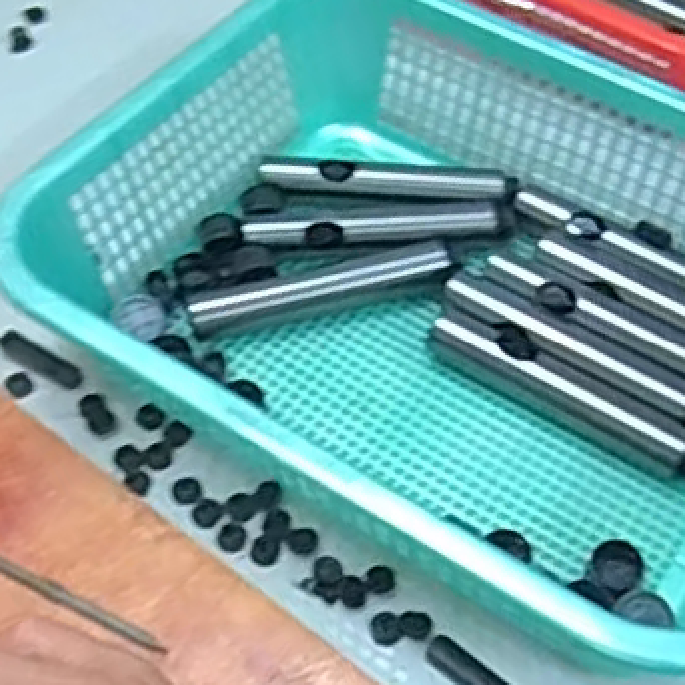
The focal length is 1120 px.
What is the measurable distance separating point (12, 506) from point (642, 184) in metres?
0.365

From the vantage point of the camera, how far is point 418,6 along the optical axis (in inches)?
24.70

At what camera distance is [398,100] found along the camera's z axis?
2.206 feet

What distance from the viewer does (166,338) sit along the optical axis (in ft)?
1.917

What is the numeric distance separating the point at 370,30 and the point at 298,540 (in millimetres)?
304

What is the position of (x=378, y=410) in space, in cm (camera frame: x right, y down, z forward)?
(1.8, 3.4, 57.2)

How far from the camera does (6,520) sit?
1.727 ft

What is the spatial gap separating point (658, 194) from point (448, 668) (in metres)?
0.281

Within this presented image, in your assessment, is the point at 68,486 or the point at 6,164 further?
the point at 6,164

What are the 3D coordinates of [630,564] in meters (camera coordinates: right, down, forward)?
(0.132, 0.101, 0.511)

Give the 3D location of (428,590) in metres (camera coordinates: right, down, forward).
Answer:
(0.039, 0.112, 0.514)

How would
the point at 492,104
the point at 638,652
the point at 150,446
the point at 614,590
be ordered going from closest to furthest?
the point at 638,652 → the point at 614,590 → the point at 150,446 → the point at 492,104

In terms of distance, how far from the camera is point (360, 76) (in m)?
0.672

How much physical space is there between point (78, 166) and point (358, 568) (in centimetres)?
23.3

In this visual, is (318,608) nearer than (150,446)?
Yes

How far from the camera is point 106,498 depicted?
533 millimetres

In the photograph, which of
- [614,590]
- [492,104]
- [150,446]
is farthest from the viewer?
[492,104]

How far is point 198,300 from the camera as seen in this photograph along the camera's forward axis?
1.955 ft

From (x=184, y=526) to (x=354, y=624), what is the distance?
0.094m

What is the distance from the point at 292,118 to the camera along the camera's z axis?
2.207 ft

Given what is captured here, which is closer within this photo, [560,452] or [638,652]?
[638,652]

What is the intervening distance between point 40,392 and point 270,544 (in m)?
0.149

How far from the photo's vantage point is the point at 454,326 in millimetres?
578
